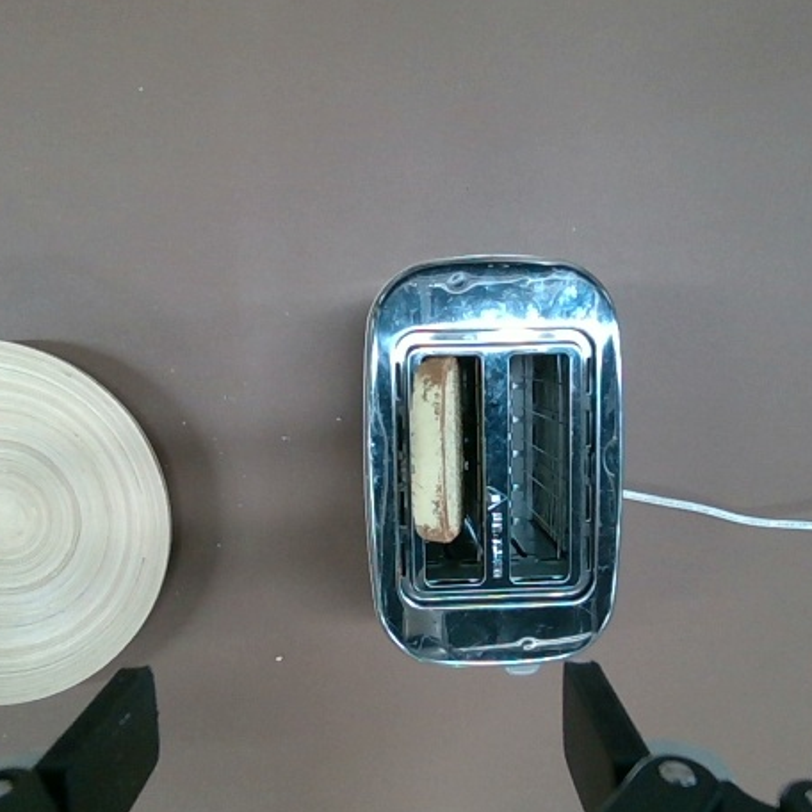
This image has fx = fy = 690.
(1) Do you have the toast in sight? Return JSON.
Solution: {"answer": true}
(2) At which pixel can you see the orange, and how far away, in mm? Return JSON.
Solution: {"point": null, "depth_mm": null}
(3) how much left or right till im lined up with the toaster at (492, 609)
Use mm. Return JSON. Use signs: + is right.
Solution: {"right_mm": 65}
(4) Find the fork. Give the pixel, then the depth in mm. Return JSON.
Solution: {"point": null, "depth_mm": null}
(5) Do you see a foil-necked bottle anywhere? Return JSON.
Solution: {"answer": false}
